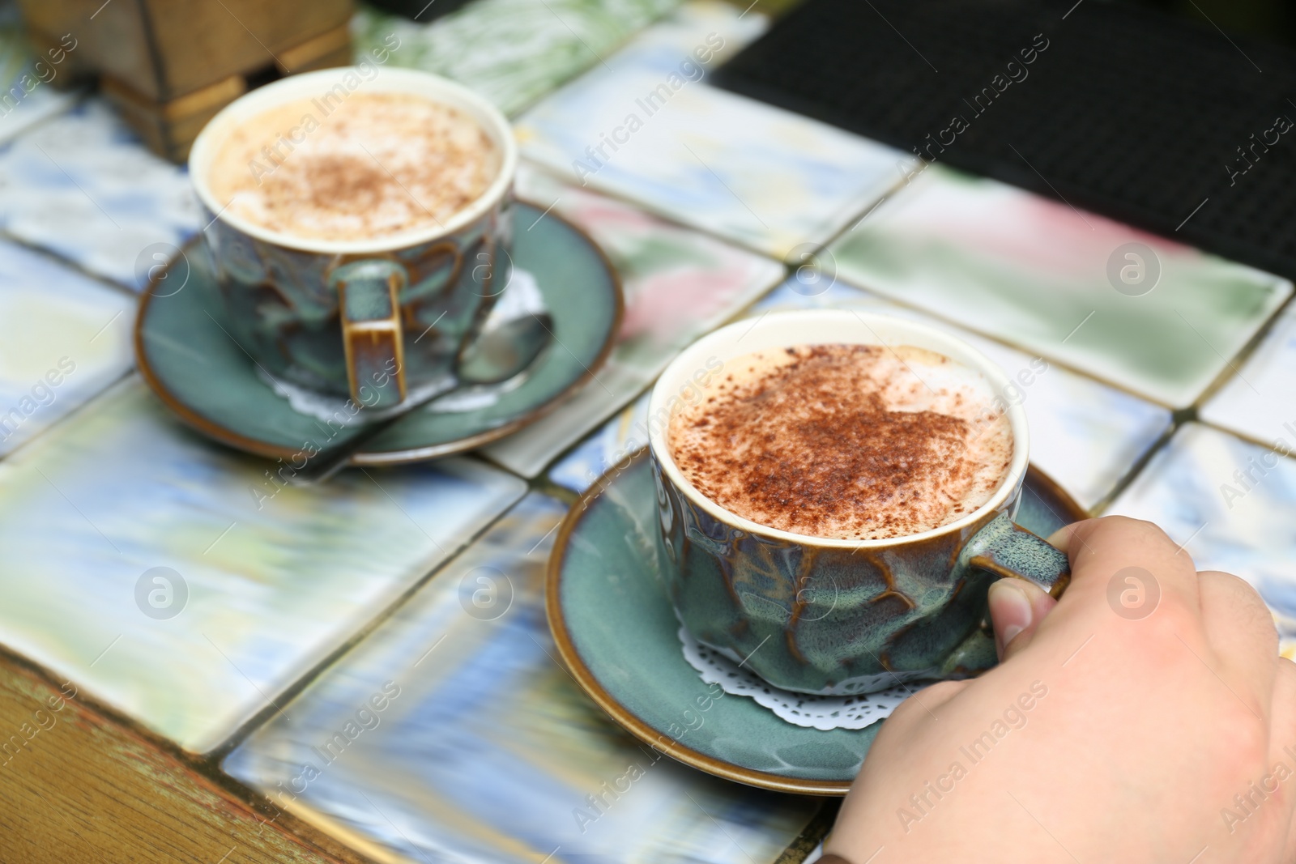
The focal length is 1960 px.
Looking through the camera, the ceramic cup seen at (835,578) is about 0.48 meters away.
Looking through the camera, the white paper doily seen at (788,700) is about 0.51 meters away.
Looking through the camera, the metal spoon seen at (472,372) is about 0.62 meters away.
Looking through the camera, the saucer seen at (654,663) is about 0.52 meters away.
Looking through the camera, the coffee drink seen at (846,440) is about 0.52 meters away.
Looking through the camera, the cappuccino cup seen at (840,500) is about 0.50 meters away.
